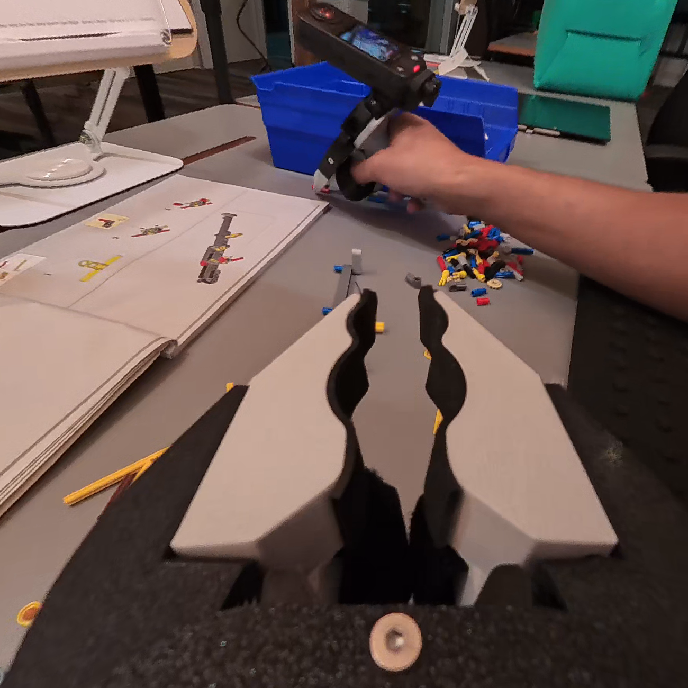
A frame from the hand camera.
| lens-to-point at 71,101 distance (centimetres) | 326.4 |
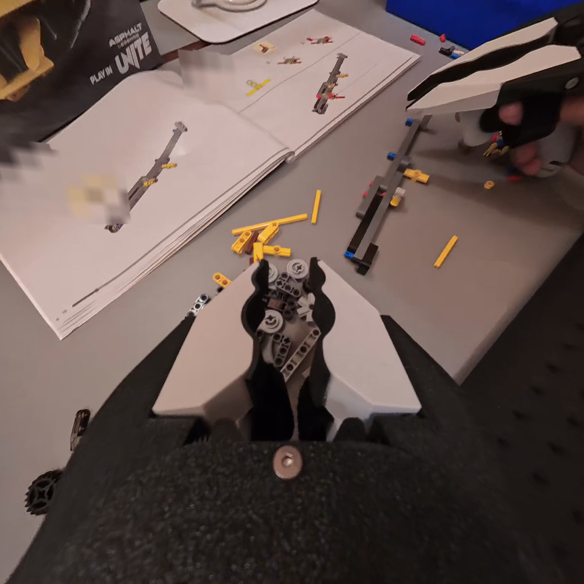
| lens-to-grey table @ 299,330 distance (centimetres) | 19.2 |
